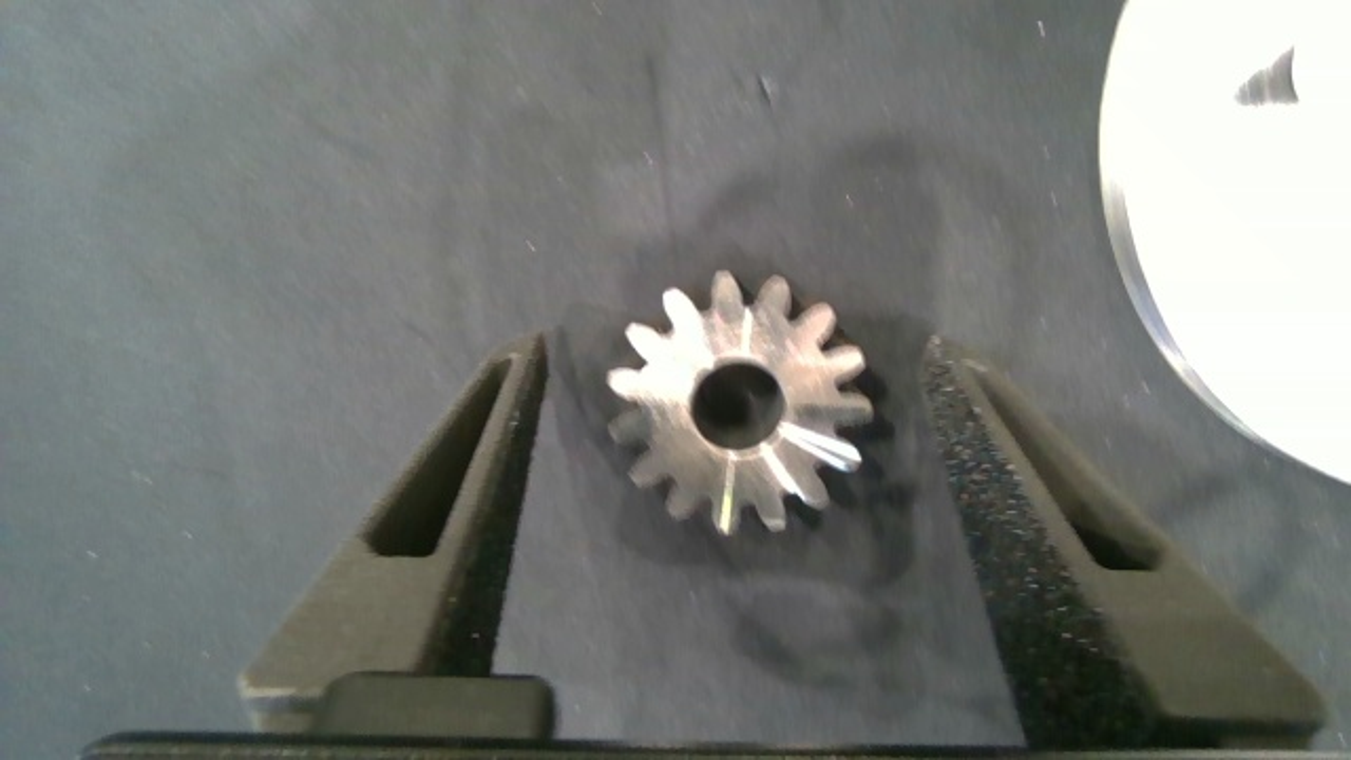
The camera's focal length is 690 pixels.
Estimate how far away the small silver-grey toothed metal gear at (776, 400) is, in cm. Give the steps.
Actual size ≈ 3.7 cm
Edges: (635, 407), (865, 397)
Size in the image = √((865 - 635)² + (407 - 397)²) = 230 px
Distance = focal length × actual size / size in the image = 690 × 3.7 / 230 = 11.1 cm
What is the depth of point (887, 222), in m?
0.13
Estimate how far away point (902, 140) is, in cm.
12.4
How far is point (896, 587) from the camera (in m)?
0.14
